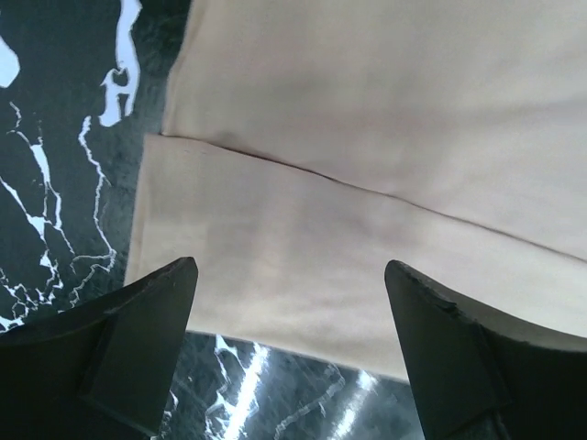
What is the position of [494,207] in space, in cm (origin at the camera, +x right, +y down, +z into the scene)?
(9.3, -0.7, 16.5)

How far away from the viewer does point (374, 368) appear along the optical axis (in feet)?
0.666

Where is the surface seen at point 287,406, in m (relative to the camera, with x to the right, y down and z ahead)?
(-0.004, 0.110, 0.214)

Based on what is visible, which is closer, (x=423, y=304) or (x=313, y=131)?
(x=423, y=304)

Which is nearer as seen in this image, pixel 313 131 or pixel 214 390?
pixel 313 131

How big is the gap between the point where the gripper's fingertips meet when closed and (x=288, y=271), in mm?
29

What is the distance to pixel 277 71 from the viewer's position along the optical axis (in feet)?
0.466

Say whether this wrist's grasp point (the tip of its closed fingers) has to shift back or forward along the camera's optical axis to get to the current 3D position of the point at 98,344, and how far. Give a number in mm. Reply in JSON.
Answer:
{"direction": "back", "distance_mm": 72}

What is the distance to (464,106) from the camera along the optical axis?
0.485ft

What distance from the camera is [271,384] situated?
0.207 m

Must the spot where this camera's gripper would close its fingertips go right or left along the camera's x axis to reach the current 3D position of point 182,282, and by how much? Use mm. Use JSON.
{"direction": "left", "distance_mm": 40}

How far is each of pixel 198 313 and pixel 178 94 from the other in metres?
0.108

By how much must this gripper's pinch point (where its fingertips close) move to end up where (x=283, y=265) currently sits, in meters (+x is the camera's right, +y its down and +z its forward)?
(-0.004, 0.001, 0.027)

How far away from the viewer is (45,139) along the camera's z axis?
0.151 metres

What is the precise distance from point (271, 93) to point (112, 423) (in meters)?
0.123

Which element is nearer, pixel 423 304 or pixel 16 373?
pixel 16 373

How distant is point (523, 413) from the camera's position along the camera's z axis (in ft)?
0.207

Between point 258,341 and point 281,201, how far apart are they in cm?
8.2

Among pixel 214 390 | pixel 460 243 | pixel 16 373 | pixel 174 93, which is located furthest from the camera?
pixel 214 390

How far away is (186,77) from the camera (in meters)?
0.142

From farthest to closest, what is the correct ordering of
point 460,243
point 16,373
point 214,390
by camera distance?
point 214,390
point 460,243
point 16,373

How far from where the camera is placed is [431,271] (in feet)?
0.585

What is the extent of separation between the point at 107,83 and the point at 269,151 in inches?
2.77

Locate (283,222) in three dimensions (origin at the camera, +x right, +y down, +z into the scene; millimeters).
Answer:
(-5, -1, 167)

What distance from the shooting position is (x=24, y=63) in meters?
0.140

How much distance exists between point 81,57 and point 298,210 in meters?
0.107

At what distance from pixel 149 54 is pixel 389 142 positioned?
0.103 m
